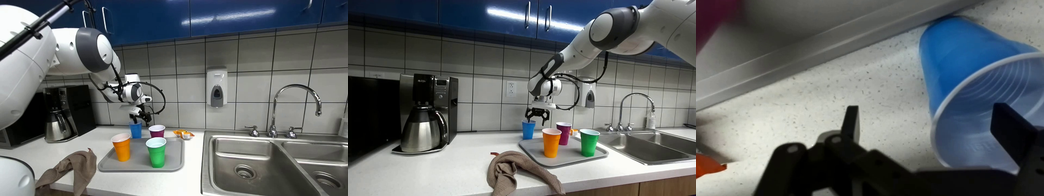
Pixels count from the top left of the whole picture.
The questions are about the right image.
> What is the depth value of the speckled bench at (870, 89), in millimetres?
262 millimetres
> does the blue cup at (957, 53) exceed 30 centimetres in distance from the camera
no
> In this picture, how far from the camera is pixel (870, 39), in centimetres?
21.1 centimetres
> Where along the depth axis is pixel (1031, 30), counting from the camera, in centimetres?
23.5 centimetres
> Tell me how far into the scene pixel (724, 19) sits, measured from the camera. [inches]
6.9 inches
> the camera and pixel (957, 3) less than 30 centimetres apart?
yes
